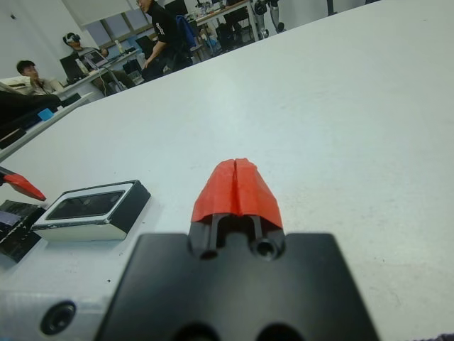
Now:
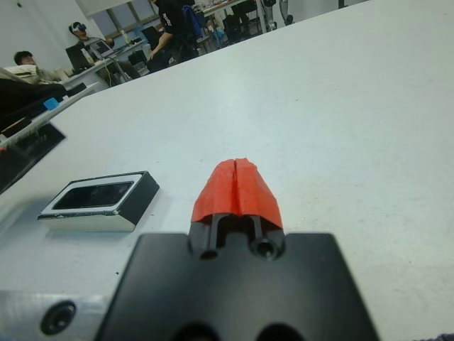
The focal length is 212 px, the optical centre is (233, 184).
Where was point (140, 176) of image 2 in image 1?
[131, 185]
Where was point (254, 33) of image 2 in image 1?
[246, 41]
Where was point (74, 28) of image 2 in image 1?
[68, 39]
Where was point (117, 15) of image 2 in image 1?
[111, 25]
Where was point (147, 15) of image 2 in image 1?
[140, 25]
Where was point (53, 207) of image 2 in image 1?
[46, 218]
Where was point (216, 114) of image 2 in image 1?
[206, 122]
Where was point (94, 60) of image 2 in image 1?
[89, 69]
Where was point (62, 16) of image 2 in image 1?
[56, 27]
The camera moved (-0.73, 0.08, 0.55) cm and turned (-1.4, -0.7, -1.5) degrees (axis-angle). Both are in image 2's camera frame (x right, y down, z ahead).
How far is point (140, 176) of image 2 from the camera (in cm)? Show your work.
Same point in image 1: (131, 185)
Lens distortion: small
With the camera's turn undone = (131, 185) rotated by (1.4, 0.7, 1.5) degrees = (134, 177)
Parallax in x = 134 − 140 = -6 px, too small to triangulate
Estimated depth ≈ 18.2 cm
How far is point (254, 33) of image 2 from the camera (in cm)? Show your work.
Same point in image 1: (246, 41)
Lens distortion: small
With the camera's turn undone = (246, 41) rotated by (1.4, 0.7, 1.5) degrees = (253, 34)
Parallax in x = 253 − 254 = -1 px, too small to triangulate
Estimated depth ≈ 329.6 cm
